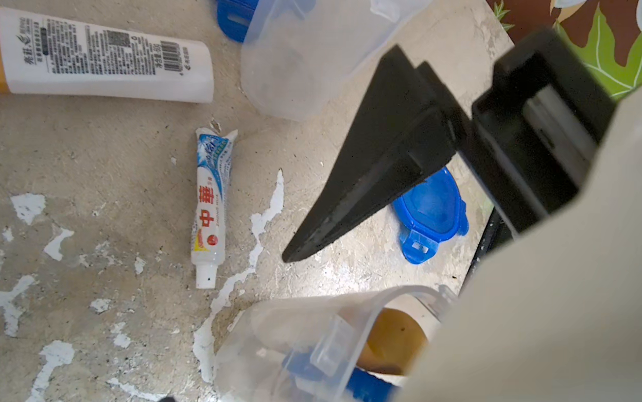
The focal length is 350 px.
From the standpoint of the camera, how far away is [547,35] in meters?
0.081

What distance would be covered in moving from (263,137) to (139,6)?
0.111 metres

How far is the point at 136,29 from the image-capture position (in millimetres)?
247

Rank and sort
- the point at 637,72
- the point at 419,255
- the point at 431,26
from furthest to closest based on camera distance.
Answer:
the point at 637,72, the point at 431,26, the point at 419,255

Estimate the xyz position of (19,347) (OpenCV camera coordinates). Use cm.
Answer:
(-14.6, 6.8, 18.0)

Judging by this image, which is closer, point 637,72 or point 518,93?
point 518,93

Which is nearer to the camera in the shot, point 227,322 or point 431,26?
point 227,322

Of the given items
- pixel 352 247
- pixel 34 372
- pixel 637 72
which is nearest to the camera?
pixel 34 372

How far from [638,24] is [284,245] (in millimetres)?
554

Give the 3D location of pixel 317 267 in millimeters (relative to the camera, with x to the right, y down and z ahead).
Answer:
(-1, 48, 264)

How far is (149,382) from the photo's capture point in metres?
0.199

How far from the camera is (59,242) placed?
0.650ft

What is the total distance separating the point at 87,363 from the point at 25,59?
14.8 centimetres

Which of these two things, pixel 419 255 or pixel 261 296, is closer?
pixel 261 296

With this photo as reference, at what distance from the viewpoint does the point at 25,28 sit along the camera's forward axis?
19.6 centimetres

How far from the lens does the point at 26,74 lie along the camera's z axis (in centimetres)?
19.4

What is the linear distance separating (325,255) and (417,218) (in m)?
0.095

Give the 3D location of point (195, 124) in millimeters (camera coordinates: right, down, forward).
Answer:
(-84, -48, 249)

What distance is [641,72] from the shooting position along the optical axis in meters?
0.473

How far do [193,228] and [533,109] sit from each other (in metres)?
0.194

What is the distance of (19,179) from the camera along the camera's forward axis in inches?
7.79

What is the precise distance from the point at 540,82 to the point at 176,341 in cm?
21.6

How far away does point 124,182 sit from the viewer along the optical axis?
0.220 metres
